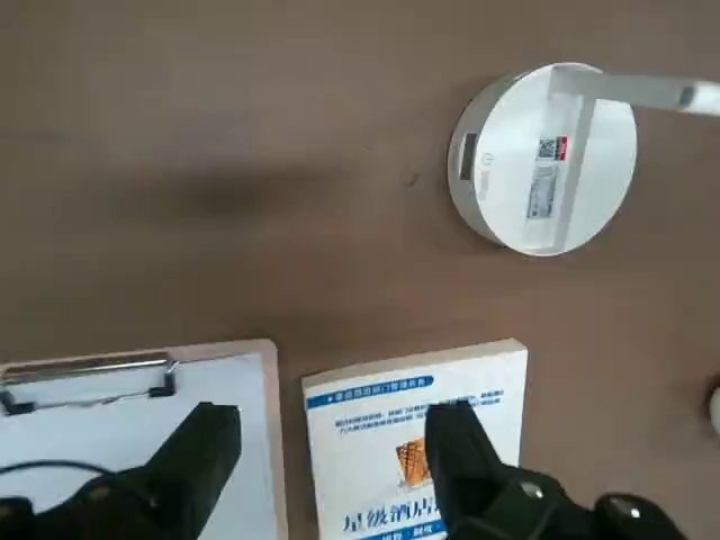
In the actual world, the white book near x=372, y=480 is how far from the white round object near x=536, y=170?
approximately 10.0 inches
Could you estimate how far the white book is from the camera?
approximately 13.1 inches
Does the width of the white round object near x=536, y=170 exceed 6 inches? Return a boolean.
false
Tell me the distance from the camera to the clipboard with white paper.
approximately 10.7 inches
